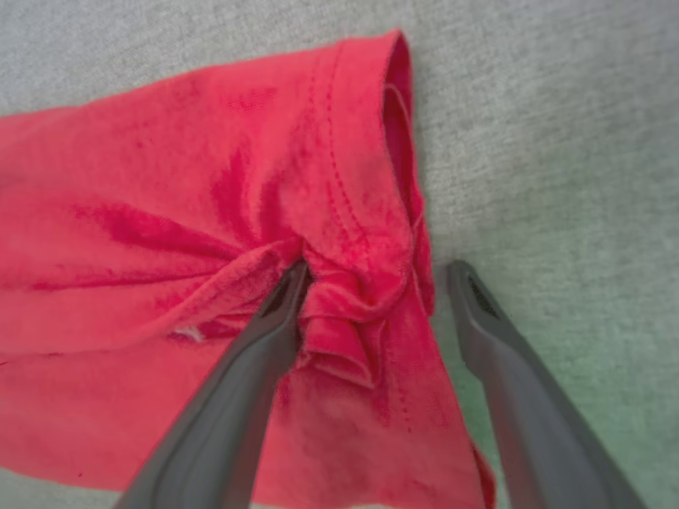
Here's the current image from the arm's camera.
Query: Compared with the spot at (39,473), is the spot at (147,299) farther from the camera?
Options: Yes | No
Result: No
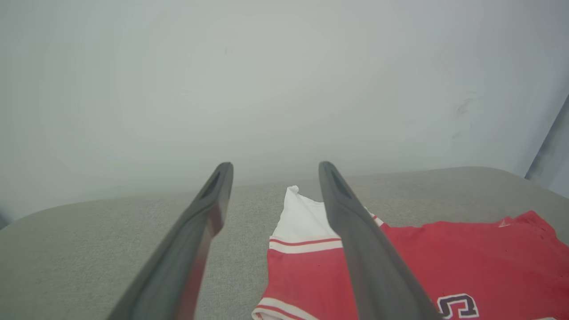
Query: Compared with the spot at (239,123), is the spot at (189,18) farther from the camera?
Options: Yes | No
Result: No
